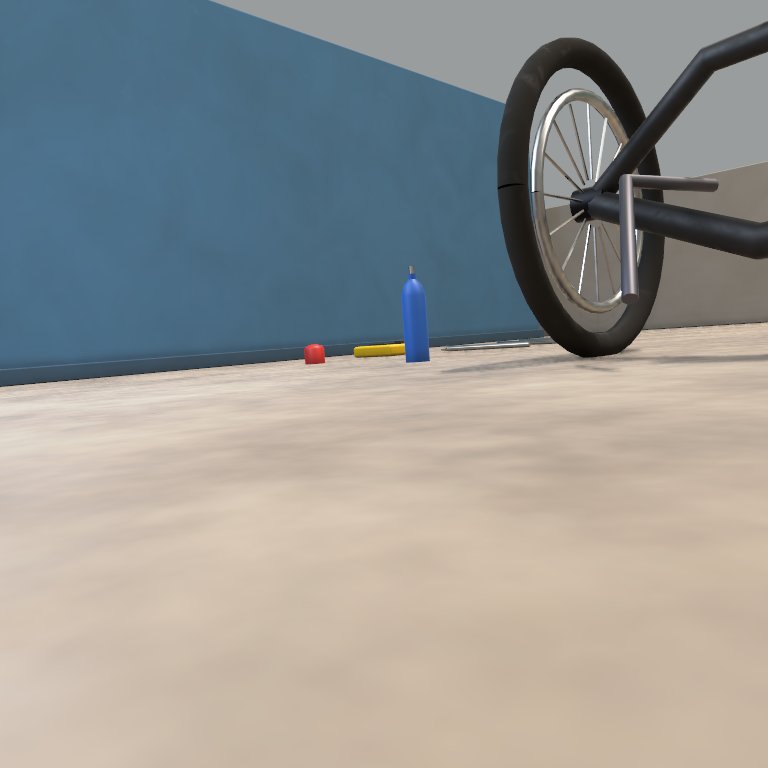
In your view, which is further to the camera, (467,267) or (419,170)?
(467,267)

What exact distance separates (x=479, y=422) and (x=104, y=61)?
2.693 meters

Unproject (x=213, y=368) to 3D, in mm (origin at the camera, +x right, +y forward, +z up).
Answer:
(-694, 2708, 63)

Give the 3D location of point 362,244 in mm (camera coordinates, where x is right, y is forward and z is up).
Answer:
(-115, 3546, 744)

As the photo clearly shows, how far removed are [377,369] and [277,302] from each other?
1730mm

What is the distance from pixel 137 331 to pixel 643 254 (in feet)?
6.348

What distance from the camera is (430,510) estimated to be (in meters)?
0.259

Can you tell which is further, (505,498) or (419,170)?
(419,170)

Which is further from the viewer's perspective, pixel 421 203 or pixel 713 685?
pixel 421 203

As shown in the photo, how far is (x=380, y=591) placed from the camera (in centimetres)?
17.9

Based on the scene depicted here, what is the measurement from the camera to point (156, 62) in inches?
107.28

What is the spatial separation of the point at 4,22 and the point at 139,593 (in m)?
2.809

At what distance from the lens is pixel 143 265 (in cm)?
268.2

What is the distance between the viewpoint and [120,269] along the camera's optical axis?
8.579 ft

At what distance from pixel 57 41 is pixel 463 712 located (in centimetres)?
294.4

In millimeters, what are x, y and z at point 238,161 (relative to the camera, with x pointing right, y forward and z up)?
(-657, 3001, 1004)

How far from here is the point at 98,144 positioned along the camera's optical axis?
2556mm

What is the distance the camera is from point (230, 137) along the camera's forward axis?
2972 millimetres

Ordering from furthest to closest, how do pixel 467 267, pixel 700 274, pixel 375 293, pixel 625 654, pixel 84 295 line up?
pixel 700 274, pixel 467 267, pixel 375 293, pixel 84 295, pixel 625 654

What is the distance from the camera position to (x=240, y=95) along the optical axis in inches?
118.50

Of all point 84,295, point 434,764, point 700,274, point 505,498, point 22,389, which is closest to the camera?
point 434,764

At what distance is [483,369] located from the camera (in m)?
1.214

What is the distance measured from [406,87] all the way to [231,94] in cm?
122.0
